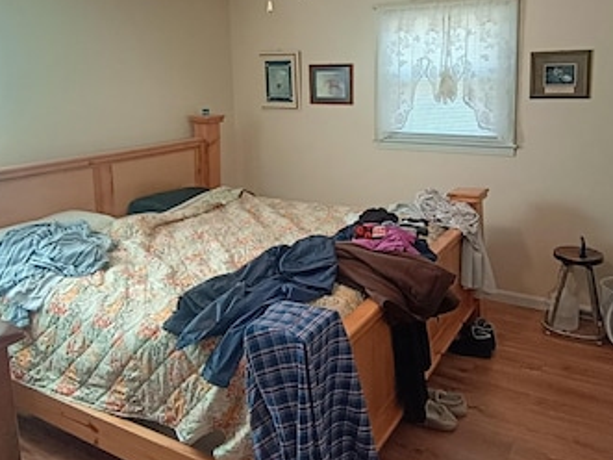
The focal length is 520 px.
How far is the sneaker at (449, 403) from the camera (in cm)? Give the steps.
Opposite edges: (431, 388), (466, 414)
True size across the line of sight ≈ 21.3 cm
Size in pixels = √((466 − 431)² + (414 − 388)²) = 44 px
Depth = focal length × true size ÷ size in pixels = 520 × 21.3 ÷ 44 = 251.7 cm
